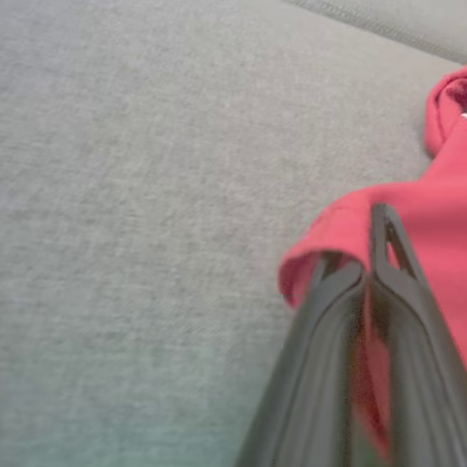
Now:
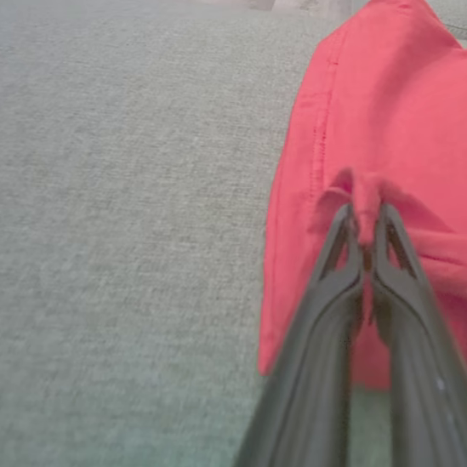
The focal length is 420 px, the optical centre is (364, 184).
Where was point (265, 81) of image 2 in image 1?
[80, 19]
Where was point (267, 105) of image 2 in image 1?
[73, 47]
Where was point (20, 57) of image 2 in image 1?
out of view
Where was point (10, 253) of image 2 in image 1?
out of view
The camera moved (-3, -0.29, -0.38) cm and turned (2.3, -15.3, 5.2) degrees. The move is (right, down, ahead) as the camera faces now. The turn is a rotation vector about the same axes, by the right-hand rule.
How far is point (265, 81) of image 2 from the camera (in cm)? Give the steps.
Same point in image 1: (80, 19)
Lens distortion: too large to triangulate
Depth by eye ≈ 22.8 cm
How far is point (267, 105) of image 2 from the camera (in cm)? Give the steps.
Same point in image 1: (73, 47)
Lens distortion: too large to triangulate
Depth by eye ≈ 20.9 cm
